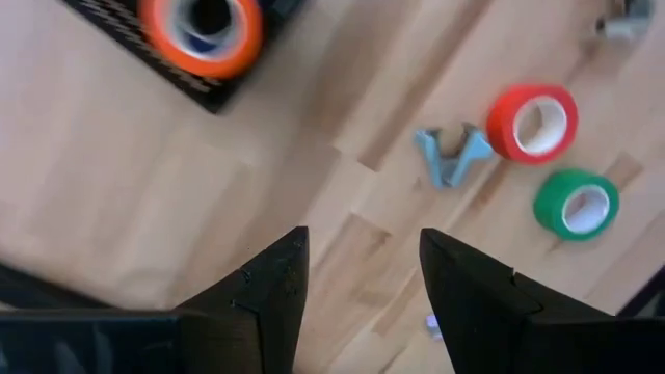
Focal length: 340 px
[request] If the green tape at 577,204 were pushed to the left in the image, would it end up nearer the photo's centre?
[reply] yes
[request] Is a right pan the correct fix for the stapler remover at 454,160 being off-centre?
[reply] yes
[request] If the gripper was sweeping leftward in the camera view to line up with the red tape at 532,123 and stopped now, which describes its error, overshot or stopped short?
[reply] overshot
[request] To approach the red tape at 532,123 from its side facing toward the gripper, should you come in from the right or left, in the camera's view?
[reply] left
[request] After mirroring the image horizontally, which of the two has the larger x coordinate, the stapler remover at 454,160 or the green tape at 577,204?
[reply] the stapler remover
